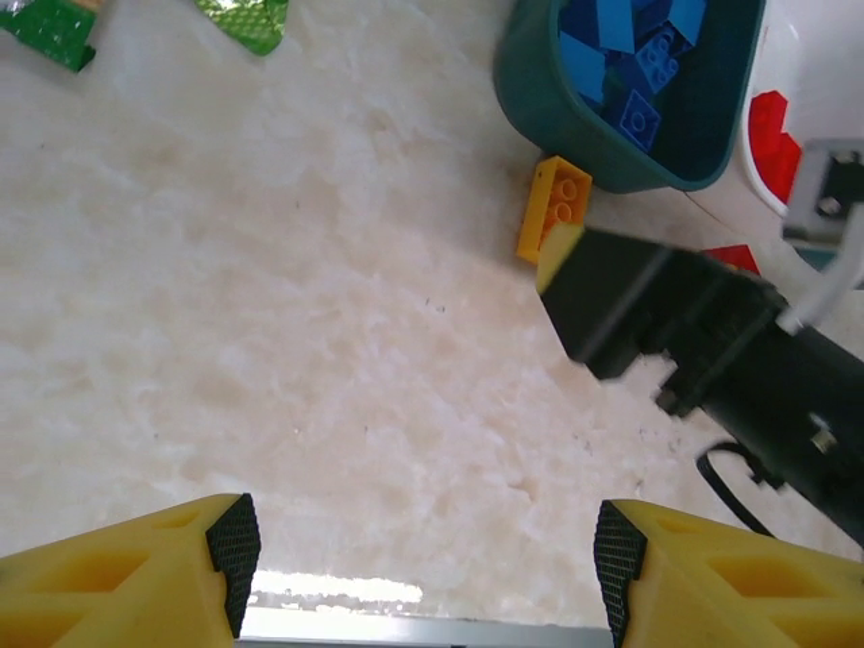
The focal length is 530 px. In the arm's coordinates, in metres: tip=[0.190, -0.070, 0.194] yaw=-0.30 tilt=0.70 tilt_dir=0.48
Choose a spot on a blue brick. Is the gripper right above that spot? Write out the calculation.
Blue brick: pixel (583, 61)
Going straight down, the gripper lands at: (229, 404)
Offset right in the picture ~ 0.197 m
Offset up in the picture ~ 0.200 m
Picture right, in the arm's axes = (cos(yaw), sin(yaw)) = (cos(-0.30), sin(-0.30)) = (0.955, -0.296)
Picture up, in the arm's axes = (-sin(yaw), cos(yaw)) = (0.296, 0.955)
Move = offset right * picture right + offset up * picture up = 0.197 * (0.955, -0.296) + 0.200 * (0.296, 0.955) = (0.247, 0.133) m
New position = tip + move = (0.190, -0.070) + (0.247, 0.133) = (0.437, 0.063) m
Distance to move = sqrt(0.247**2 + 0.133**2) = 0.281 m
Lined up (within 0.02 m)? 0.281 >= 0.02, so no
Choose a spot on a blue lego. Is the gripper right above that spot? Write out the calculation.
Blue lego: pixel (631, 115)
Going straight down, the gripper lands at: (229, 404)
Offset right in the picture ~ 0.252 m
Offset up in the picture ~ 0.183 m
Picture right, in the arm's axes = (cos(yaw), sin(yaw)) = (cos(-0.30), sin(-0.30)) = (0.955, -0.296)
Picture up, in the arm's axes = (-sin(yaw), cos(yaw)) = (0.296, 0.955)
Move = offset right * picture right + offset up * picture up = 0.252 * (0.955, -0.296) + 0.183 * (0.296, 0.955) = (0.295, 0.100) m
New position = tip + move = (0.190, -0.070) + (0.295, 0.100) = (0.485, 0.030) m
Distance to move = sqrt(0.295**2 + 0.100**2) = 0.311 m
Lined up (within 0.02 m)? 0.311 >= 0.02, so no
